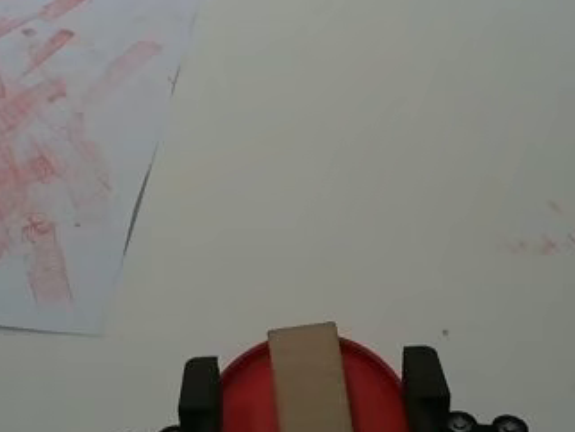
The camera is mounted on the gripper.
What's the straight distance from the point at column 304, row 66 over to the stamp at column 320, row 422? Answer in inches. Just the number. 6.7
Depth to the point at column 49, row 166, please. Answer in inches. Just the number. 10.9
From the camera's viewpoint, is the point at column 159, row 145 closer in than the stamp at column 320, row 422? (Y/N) N.
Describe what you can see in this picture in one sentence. A round red object with a tan strip across it sits between two black gripper fingers above a pale surface, with a sheet of white paper covered in red smudges off to one side.
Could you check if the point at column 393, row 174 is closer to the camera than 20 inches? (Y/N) Y.
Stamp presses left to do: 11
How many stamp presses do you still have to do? You have 11 stamp presses left to do.
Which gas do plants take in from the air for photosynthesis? Carbon dioxide
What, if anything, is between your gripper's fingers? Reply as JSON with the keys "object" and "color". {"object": "round object with a tan strip across it", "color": "red"}
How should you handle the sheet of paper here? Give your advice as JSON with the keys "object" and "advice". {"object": "sheet of paper", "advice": "Lift it gently by an edge so it doesn't tear or crease, and avoid rubbing the red marks."}
